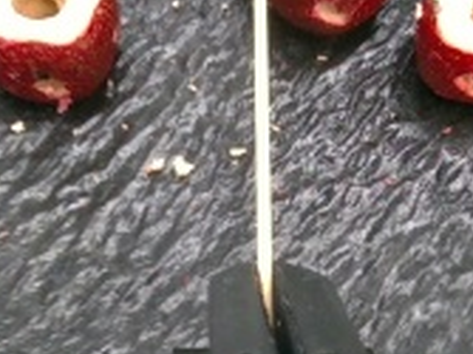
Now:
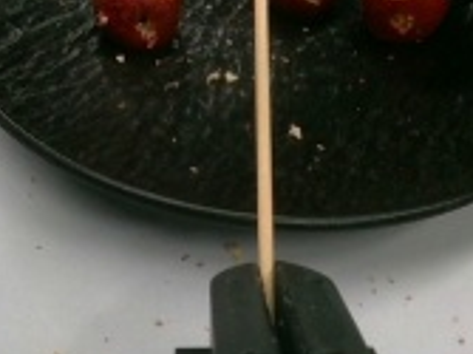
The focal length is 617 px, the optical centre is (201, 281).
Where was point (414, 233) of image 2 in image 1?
out of view
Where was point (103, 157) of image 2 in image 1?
out of view
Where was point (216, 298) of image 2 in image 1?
on the gripper
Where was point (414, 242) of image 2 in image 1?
out of view
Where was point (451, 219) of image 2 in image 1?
out of view
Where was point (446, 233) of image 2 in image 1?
out of view
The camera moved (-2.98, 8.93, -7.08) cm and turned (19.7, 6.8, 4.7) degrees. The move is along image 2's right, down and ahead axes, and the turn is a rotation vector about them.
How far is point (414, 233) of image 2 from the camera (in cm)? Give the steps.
Match in image 1: out of view, so can't triangulate
Depth ≈ 18.0 cm
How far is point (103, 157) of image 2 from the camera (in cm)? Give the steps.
Match in image 1: out of view, so can't triangulate
Depth ≈ 16.2 cm
